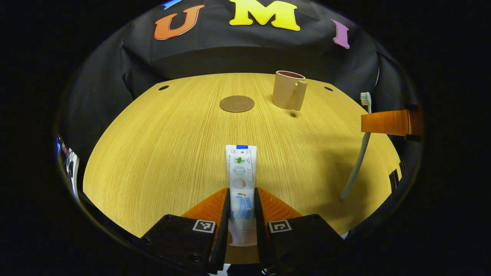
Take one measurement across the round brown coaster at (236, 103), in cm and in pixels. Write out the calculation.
Actual size ≈ 9.0 cm
Edges: (219, 103), (254, 103)
Apparent size = 254 − 219 = 35 px
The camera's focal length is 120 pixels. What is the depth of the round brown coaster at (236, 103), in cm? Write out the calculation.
Distance = focal length × actual size ÷ apparent size = 120 × 9.0 ÷ 35 = 30.9 cm
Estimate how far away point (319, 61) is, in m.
0.42
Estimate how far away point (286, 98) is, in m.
0.27
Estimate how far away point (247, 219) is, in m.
0.11
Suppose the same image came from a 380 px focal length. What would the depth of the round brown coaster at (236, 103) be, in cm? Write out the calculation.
Distance = focal length × actual size ÷ apparent size = 380 × 9.0 ÷ 35 = 97.7 cm
